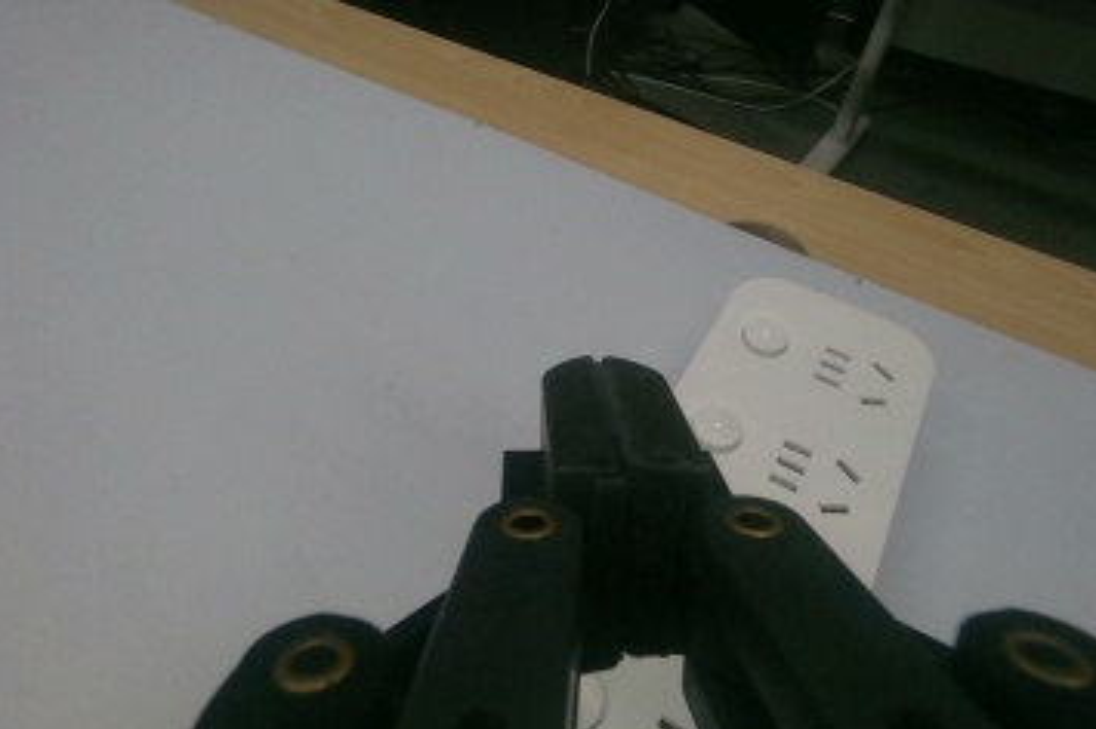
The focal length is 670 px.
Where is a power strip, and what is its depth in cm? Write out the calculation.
Location: (810, 378)
Edges: (703, 347), (906, 469)
Span in the image = √((906 − 703)² + (469 − 347)²) = 237 px
True span ≈ 6.4 cm
Distance = focal length × true span / span in the image = 670 × 6.4 / 237 = 18.1 cm
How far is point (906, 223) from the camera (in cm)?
31.9
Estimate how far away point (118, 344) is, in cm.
24.2
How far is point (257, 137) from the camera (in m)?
0.327
